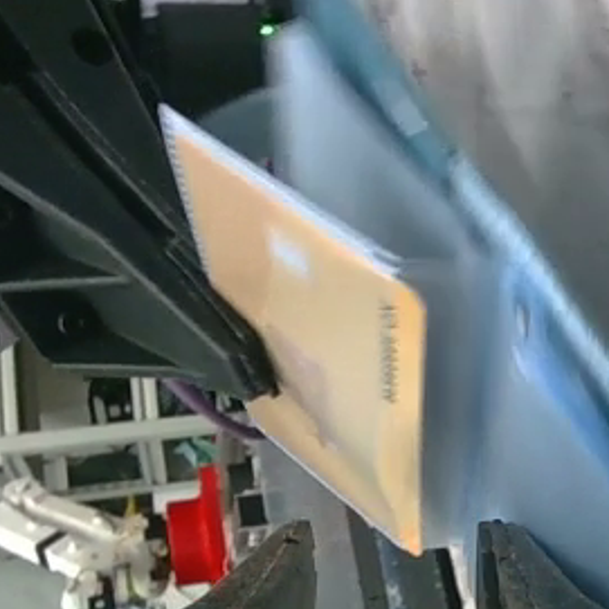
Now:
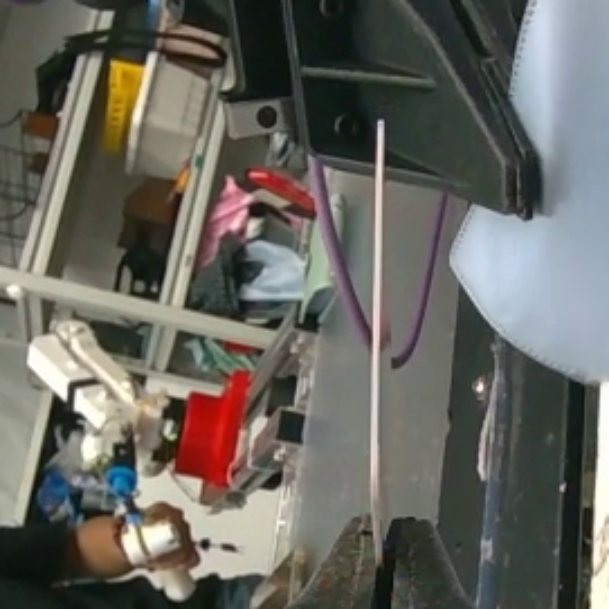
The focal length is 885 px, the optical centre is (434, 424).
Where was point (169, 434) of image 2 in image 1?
[160, 551]
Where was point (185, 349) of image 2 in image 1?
[177, 455]
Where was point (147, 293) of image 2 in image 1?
[123, 415]
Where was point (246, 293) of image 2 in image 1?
hidden
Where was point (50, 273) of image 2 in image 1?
[25, 428]
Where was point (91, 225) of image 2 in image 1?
[49, 370]
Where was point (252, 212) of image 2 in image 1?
hidden
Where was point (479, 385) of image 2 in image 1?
hidden
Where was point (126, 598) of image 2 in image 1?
out of view
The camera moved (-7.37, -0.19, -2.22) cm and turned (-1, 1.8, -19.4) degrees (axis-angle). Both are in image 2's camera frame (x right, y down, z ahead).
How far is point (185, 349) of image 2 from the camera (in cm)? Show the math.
Same point in image 1: (177, 455)
Lens distortion: small
With the camera's turn undone = (177, 455) rotated by (1, -1.8, 19.4) degrees = (154, 347)
Disparity in x = 154 - 185 = -31 px
Pixels from centre = 154 - 434 = -280 px
Depth = (focal length * move right - pixels from centre * move ahead) / disparity = (885 * (-7.37) - (-280) * (-2.22)) / (-31) = (-6522.45 - 621.6) / (-31) = -7144.05 / (-31) = 230.5 cm
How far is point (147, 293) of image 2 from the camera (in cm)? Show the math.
Same point in image 1: (123, 415)
Lens distortion: small
With the camera's turn undone = (123, 415) rotated by (1, -1.8, 19.4) degrees = (115, 291)
Disparity in x = 115 - 147 = -32 px
Pixels from centre = 115 - 434 = -319 px
Depth = (focal length * move right - pixels from centre * move ahead) / disparity = (885 * (-7.37) - (-319) * (-2.22)) / (-32) = (-6522.45 - 708.18) / (-32) = -7230.63 / (-32) = 226.0 cm
